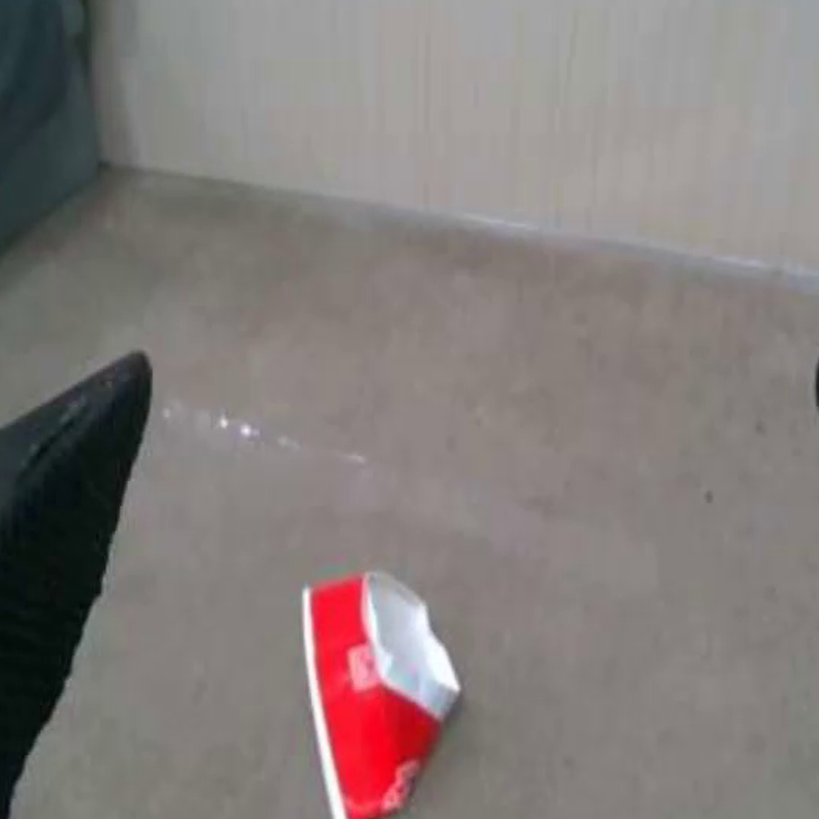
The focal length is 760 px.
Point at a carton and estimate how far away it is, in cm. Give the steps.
Pixel: (376, 696)
Opposite edges: (311, 711), (460, 685)
Apparent span = √((460 - 311)² + (711 - 685)²) = 151 px
Real span ≈ 10.8 cm
Distance from the camera = focal length × real span / apparent span = 760 × 10.8 / 151 = 54.4 cm
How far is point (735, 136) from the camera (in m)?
0.952
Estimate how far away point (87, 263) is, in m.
1.027
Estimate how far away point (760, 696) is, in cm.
56.4
